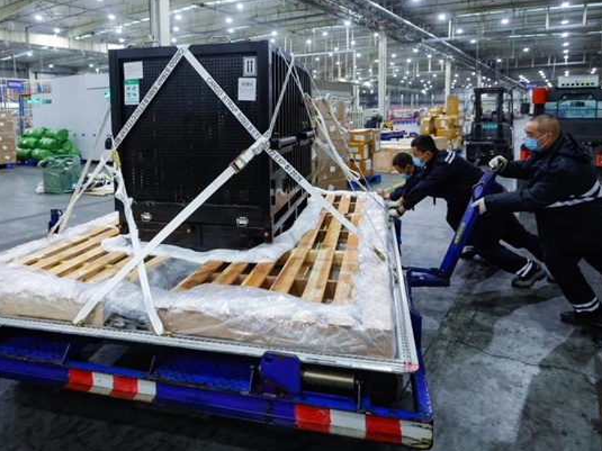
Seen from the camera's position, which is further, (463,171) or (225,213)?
(463,171)

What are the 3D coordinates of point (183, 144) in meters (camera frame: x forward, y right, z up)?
(2.64, -0.61, 0.42)

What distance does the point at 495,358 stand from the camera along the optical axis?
3.43m

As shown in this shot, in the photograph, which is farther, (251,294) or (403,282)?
(403,282)

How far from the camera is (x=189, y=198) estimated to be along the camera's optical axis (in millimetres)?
2675

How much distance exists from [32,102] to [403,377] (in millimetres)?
18498

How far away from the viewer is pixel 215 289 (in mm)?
2327

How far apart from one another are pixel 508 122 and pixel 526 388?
15.3 m

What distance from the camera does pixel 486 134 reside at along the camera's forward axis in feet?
49.1

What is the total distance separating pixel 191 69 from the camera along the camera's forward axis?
2.55 meters

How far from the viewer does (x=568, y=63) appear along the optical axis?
34.3 m

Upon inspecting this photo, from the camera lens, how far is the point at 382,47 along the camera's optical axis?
776 inches

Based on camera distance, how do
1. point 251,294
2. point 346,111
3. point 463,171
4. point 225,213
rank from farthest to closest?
point 346,111, point 463,171, point 225,213, point 251,294

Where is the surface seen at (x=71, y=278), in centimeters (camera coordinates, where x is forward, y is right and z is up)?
(254, -114, -26)

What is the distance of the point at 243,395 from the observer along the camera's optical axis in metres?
2.08

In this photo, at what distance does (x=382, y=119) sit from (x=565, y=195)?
18303 millimetres

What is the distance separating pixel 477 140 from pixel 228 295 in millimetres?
13977

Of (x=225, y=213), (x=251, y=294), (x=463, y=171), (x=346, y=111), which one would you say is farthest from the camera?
(x=346, y=111)

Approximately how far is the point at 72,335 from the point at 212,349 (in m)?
0.76

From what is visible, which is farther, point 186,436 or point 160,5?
point 160,5

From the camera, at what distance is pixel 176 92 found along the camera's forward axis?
259 centimetres

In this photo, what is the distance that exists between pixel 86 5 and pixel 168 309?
829 inches

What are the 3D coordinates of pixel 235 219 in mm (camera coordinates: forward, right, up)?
(2650, -342, 30)
